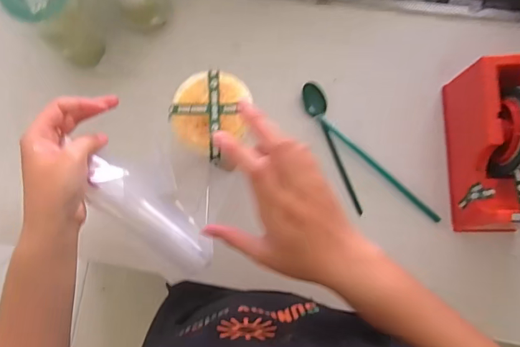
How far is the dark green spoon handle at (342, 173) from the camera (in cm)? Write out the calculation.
Opposite edges: (321, 119), (360, 216)
Physical size ≈ 14.6 cm
Apparent size = √((360 − 321)² + (216 − 119)²) = 105 px
Focal length ≈ 420 px
Depth = focal length × physical size / apparent size = 420 × 14.6 / 105 = 58.4 cm
